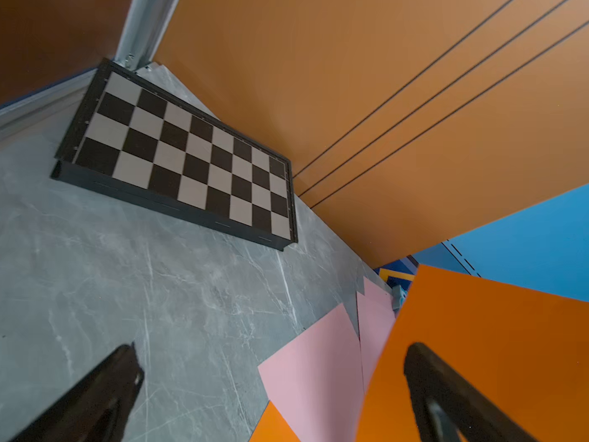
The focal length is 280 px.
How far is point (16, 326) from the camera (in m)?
0.23
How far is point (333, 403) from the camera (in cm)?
38.7
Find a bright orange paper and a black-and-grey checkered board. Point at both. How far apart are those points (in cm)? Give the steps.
Bright orange paper: at (272, 438), depth ≈ 31.6 cm
Black-and-grey checkered board: at (147, 142), depth ≈ 33.6 cm
Difference across the image ≈ 34.9 cm
Depth difference = 33.6 − 31.6 = 2.0 cm
Distance = √(difference across the image² + depth difference²) = √(34.9² + 2.0²) = 35.0 cm
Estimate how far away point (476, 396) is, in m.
0.07
